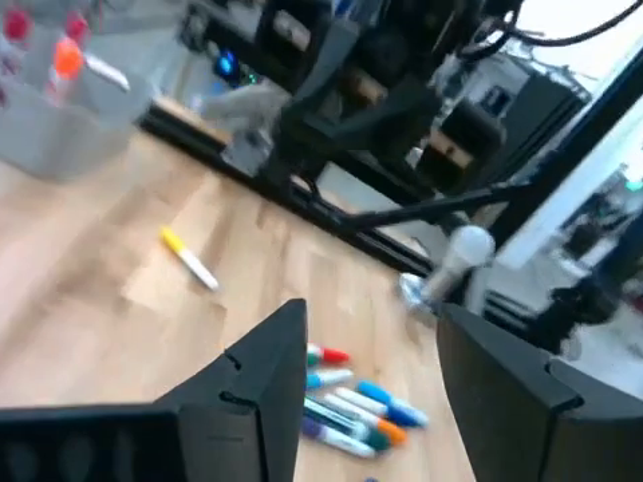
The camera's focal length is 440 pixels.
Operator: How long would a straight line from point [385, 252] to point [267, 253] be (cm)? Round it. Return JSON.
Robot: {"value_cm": 24}
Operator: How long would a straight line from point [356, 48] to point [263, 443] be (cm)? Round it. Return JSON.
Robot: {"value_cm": 28}
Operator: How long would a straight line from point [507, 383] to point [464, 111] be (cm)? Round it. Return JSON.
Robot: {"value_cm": 25}
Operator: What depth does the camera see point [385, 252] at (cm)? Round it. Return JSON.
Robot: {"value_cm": 72}
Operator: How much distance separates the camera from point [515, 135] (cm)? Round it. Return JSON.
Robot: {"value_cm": 359}
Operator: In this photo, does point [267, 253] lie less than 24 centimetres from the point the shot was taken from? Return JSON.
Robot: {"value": false}
